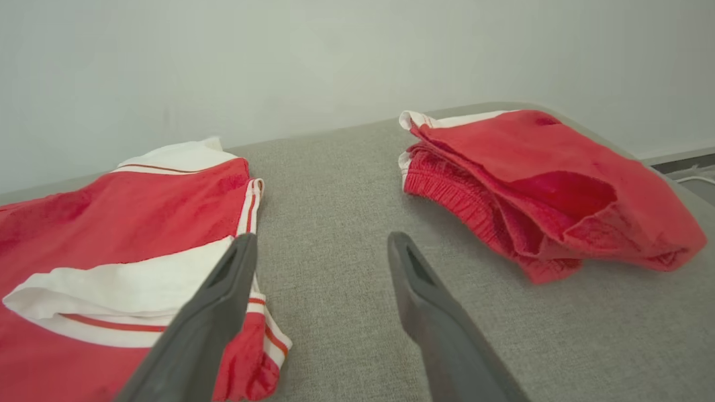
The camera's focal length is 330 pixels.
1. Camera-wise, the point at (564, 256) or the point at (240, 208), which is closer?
The point at (564, 256)
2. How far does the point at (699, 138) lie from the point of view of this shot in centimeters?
76.9 centimetres
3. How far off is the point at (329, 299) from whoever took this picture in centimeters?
19.7 centimetres
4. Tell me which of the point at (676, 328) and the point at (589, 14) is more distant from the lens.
The point at (589, 14)
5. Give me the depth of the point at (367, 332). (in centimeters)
18.0 centimetres
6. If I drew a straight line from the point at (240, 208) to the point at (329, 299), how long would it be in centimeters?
11.0 centimetres
